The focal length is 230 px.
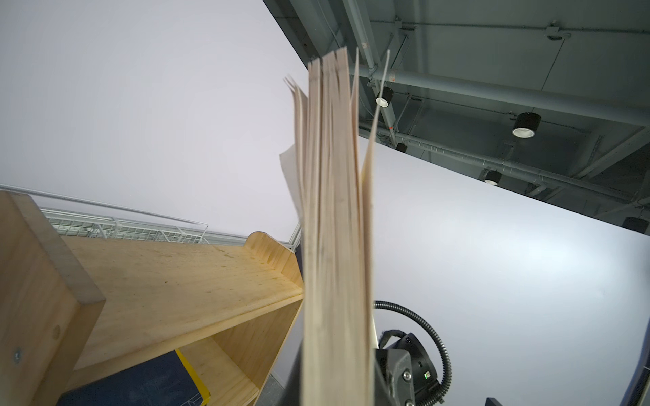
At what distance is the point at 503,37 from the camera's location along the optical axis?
234.3cm

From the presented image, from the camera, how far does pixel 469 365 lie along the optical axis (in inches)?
27.10

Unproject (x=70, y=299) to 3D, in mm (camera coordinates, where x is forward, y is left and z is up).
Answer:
(145, 164, -59)

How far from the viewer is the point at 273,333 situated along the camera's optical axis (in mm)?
490

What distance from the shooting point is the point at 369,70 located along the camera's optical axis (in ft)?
8.38

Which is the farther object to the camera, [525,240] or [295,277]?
[525,240]

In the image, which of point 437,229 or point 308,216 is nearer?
point 308,216

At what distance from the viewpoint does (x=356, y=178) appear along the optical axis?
0.09 meters

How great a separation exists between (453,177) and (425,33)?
107.96 inches

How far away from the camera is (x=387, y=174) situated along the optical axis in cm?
92.9

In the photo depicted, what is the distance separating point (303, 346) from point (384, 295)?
32.14 inches

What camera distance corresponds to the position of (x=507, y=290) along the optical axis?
2.285ft

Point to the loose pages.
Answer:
(333,210)

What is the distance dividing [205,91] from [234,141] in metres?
0.13

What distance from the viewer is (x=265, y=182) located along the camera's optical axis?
0.74 meters

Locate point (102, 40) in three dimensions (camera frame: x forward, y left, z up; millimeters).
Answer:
(346, 344, 226)

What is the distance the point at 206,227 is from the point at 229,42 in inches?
16.68

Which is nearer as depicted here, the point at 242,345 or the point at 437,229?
the point at 242,345
